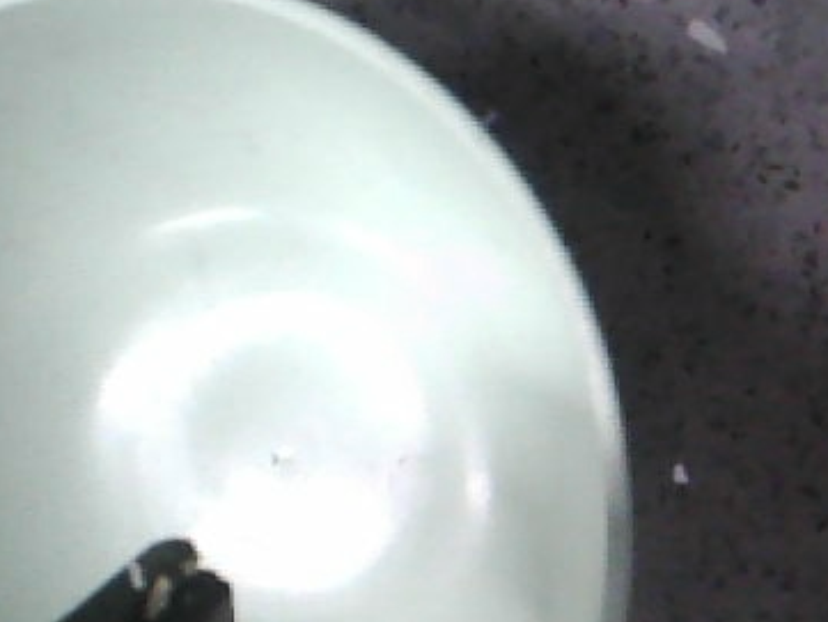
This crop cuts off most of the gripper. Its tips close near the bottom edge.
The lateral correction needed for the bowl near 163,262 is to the left.
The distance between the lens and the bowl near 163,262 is 19.1 cm.
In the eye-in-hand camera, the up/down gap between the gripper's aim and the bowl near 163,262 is 1.0 cm up.
